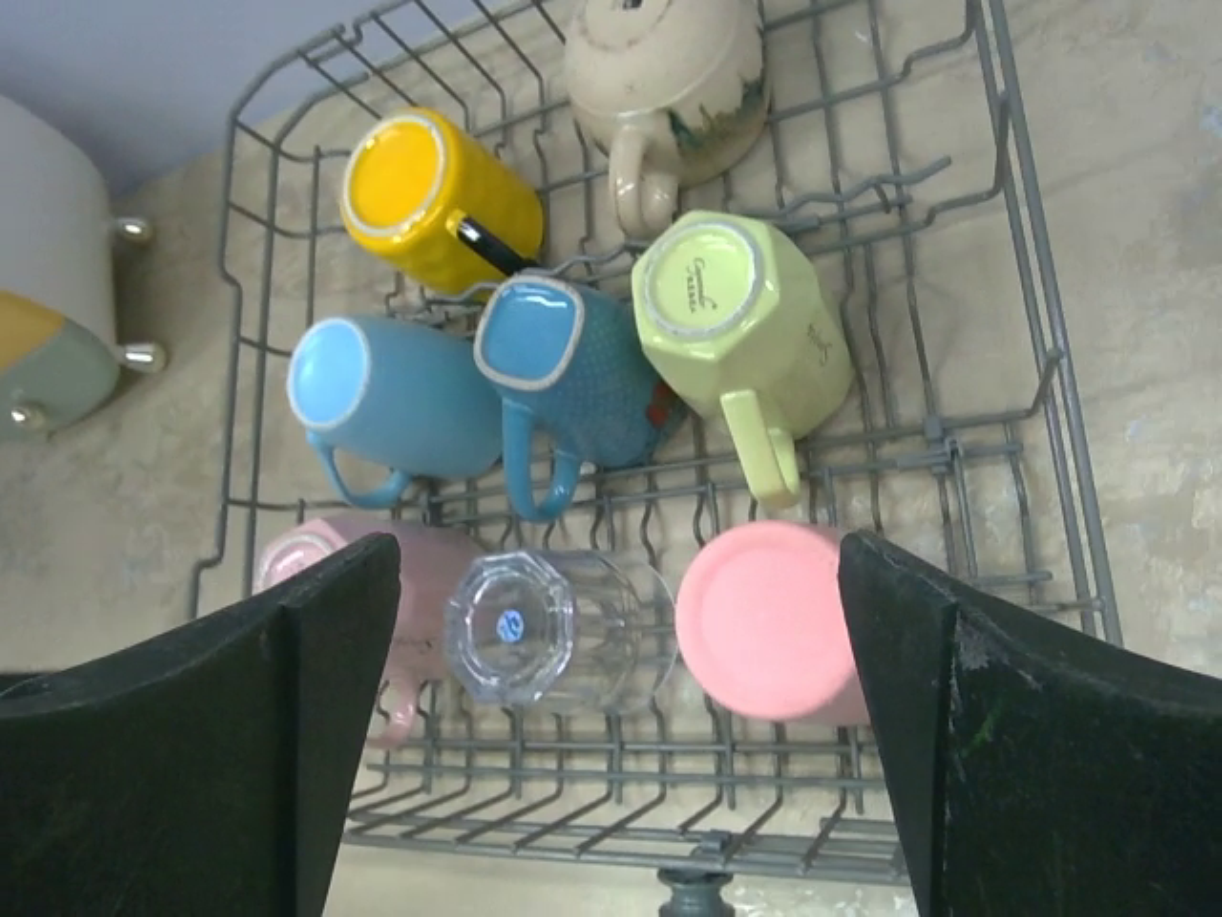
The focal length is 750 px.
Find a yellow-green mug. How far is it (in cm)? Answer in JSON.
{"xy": [736, 323], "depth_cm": 27.5}
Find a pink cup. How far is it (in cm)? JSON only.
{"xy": [760, 629], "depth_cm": 22.8}
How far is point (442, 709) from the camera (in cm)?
43.3
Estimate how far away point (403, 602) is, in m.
0.362
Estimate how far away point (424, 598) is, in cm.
37.3
